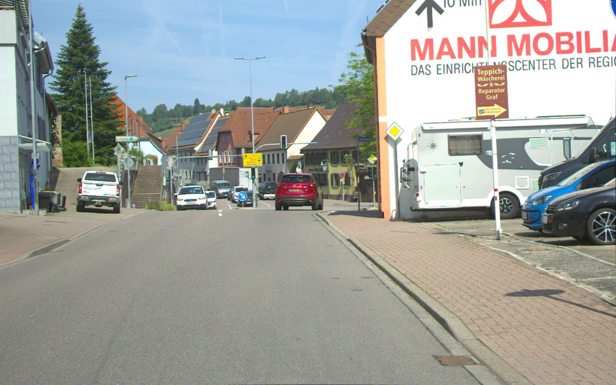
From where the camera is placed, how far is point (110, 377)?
8360 mm

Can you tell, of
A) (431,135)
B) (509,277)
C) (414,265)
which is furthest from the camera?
(431,135)

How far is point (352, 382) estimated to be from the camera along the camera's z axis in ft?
26.8

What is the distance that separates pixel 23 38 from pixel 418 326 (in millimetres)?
29298

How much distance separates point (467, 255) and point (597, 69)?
17311mm

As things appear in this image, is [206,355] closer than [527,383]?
No

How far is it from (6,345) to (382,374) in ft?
12.0

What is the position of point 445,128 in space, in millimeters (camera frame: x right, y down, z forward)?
(3887, -1677, 30631)

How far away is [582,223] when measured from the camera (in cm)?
1881

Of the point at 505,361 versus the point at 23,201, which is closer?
the point at 505,361

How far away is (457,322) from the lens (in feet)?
36.5

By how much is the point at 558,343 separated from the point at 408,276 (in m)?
5.95

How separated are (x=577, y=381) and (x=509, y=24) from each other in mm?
26489

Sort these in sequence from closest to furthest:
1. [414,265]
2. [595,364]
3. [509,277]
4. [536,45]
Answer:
[595,364] → [509,277] → [414,265] → [536,45]

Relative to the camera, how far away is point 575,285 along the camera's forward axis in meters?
12.7

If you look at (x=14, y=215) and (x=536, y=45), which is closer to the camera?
(x=536, y=45)

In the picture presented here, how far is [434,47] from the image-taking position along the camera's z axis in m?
33.2

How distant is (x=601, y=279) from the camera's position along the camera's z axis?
43.3 feet

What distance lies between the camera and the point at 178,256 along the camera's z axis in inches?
792

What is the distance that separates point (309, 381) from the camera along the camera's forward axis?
8277 mm

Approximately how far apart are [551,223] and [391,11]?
48.8 feet

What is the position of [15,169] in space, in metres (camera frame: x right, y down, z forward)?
(-10.11, -0.66, 38.25)

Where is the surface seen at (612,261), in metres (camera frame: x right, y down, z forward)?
(4.42, 1.04, 15.83)
